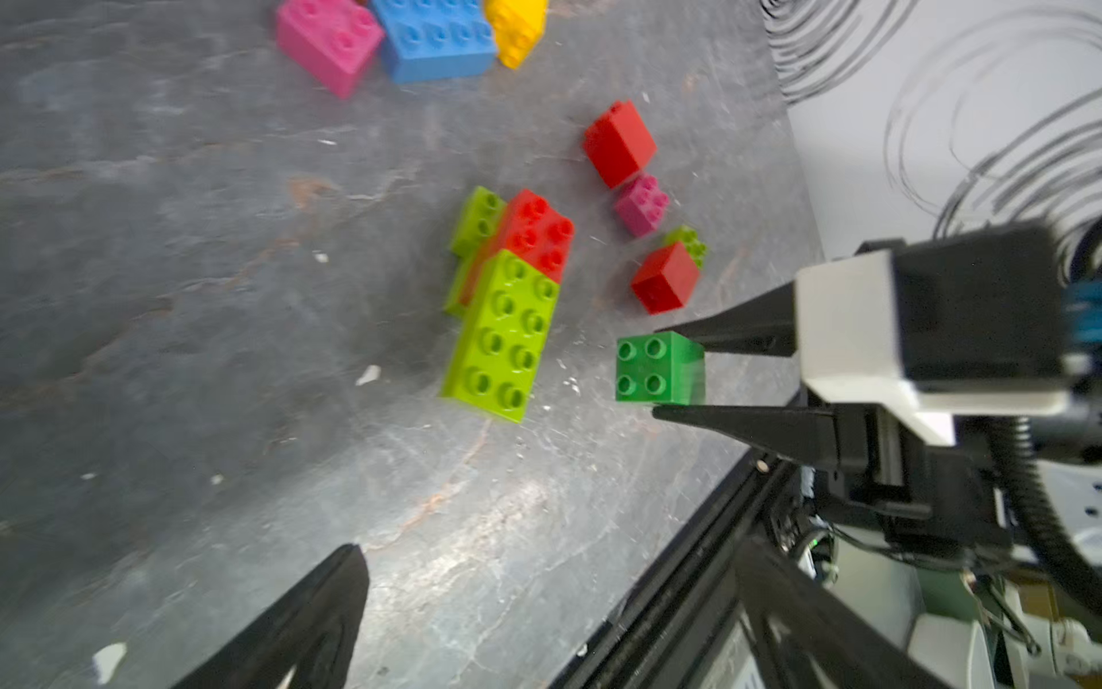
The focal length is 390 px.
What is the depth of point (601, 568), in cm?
25.1
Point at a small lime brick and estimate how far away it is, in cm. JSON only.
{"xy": [689, 242], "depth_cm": 31.9}
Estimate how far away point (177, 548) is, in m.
0.138
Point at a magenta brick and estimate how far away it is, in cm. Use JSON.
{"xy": [640, 204], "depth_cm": 29.0}
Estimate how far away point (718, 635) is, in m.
0.310
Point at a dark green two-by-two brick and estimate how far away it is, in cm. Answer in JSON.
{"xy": [640, 366], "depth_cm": 19.2}
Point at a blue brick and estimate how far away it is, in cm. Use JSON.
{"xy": [438, 39], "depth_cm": 19.8}
